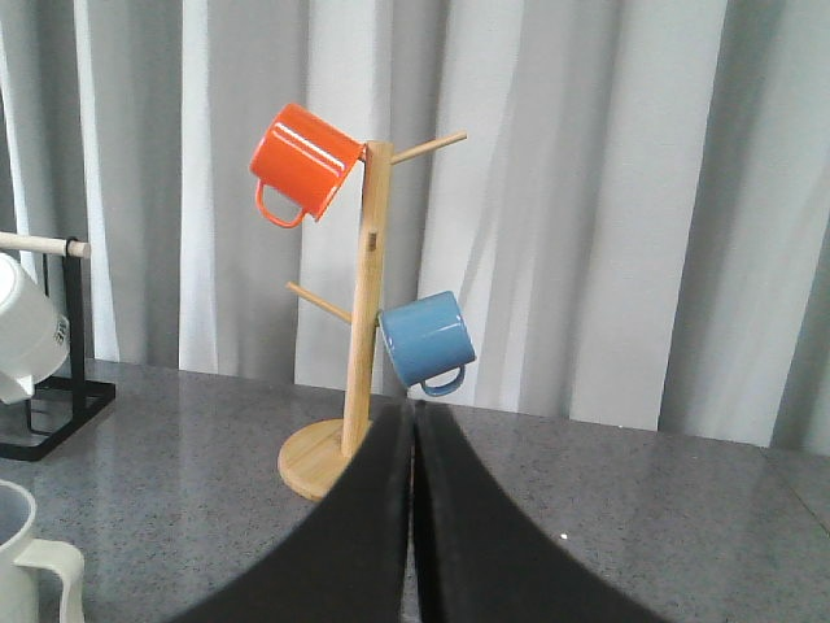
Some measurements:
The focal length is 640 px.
measured depth of the cup @ (428,343):
52.3cm
the cup @ (428,343) breadth:
6.7cm
